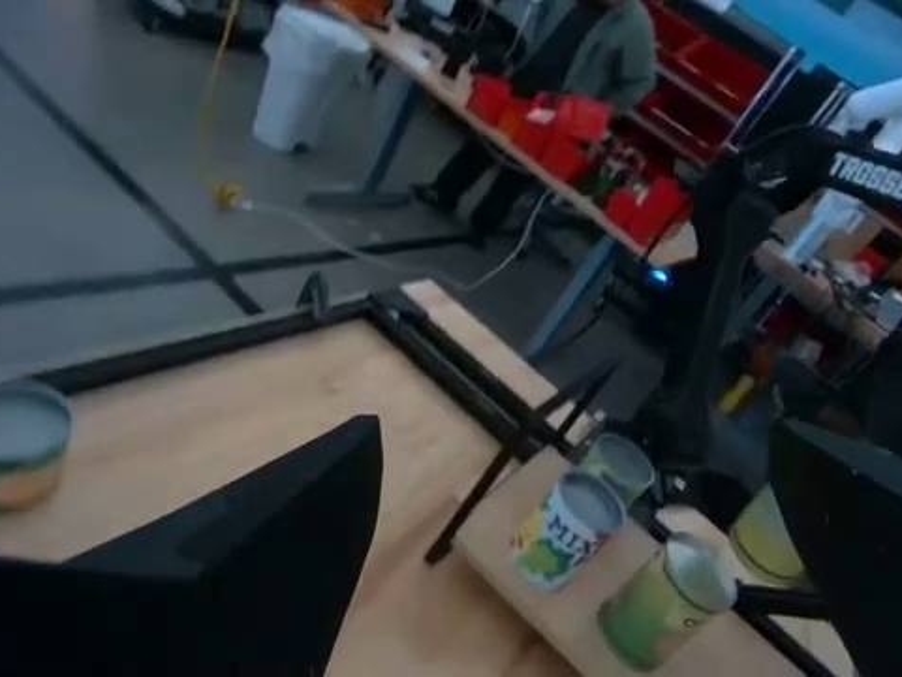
fingertip plane to the shelf cans @ (x=566, y=527)	31.3 cm.
